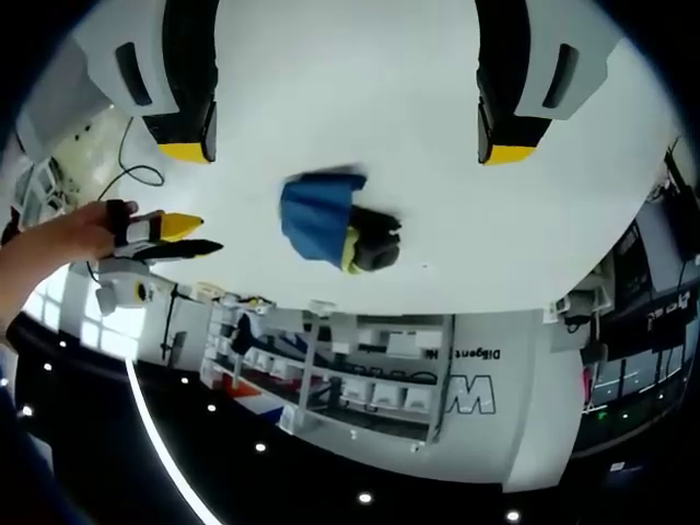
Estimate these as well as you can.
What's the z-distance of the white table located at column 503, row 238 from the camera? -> Roughly 34.4 cm.
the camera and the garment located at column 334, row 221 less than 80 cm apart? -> Yes.
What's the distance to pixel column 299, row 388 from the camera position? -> Roughly 320.9 cm.
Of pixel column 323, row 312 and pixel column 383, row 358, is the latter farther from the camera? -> Yes.
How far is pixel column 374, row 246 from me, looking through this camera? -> Roughly 33.5 cm.
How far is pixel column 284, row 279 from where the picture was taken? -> Roughly 80.4 cm.
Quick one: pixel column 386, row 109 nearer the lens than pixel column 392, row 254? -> Yes.
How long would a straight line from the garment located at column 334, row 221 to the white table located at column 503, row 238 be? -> Roughly 30.0 cm.
